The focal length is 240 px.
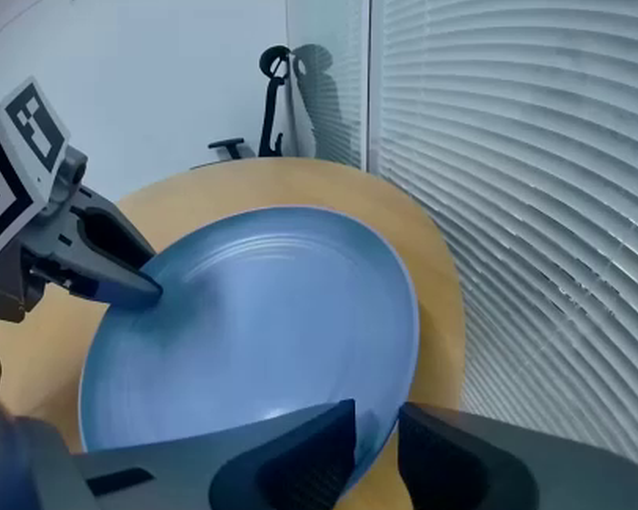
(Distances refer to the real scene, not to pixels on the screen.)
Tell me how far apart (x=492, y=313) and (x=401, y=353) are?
313 millimetres

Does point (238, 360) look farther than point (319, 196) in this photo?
No

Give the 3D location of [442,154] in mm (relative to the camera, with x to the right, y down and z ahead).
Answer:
(205, -181, 364)

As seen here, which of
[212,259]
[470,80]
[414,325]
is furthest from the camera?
[470,80]

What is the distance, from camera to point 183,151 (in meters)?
1.661

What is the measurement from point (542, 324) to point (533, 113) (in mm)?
270

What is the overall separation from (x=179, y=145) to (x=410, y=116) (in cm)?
177.6

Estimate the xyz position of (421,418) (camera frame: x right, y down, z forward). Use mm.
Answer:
(35, 58, 67)

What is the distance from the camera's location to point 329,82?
32.19 inches

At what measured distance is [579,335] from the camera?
0.540ft

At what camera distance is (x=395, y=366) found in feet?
0.371

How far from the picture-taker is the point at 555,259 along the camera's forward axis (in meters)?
0.194

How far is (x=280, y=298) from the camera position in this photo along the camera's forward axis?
17.7 cm

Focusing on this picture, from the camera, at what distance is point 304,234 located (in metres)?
0.195

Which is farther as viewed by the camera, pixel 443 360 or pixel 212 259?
pixel 212 259

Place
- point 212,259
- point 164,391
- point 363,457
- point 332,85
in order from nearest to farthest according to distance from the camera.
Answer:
point 363,457 < point 164,391 < point 212,259 < point 332,85

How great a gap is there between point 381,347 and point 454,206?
0.340m

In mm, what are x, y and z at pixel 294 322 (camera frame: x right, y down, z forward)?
(-18, 46, 162)

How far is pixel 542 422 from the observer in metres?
0.208

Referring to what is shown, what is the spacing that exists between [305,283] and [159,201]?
589 millimetres

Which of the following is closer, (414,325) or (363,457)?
(363,457)

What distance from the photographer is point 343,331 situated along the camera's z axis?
0.143 metres

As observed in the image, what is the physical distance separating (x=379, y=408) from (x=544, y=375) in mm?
321
